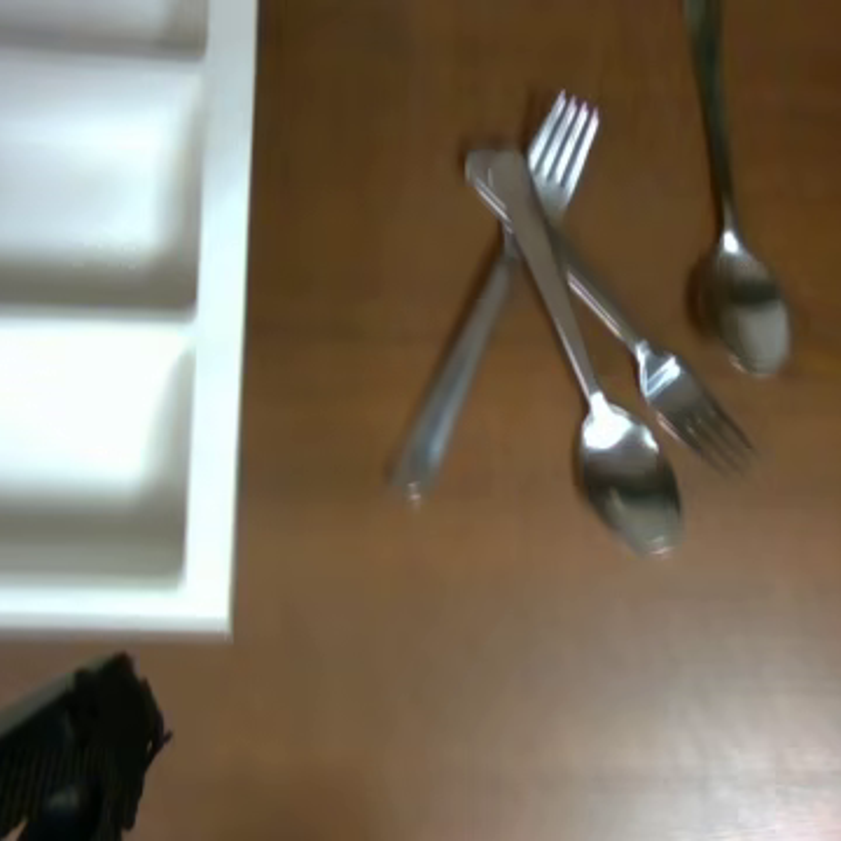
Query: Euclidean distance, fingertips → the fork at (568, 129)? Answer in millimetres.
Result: roughly 314 millimeters
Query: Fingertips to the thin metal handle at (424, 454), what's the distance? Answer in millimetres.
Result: roughly 256 millimeters
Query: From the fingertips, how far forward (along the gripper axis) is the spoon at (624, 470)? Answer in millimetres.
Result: roughly 242 millimeters
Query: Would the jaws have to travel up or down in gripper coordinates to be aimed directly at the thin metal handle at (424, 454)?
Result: down
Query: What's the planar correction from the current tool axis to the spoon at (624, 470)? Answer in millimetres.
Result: 53 millimeters to the right, then 99 millimeters down
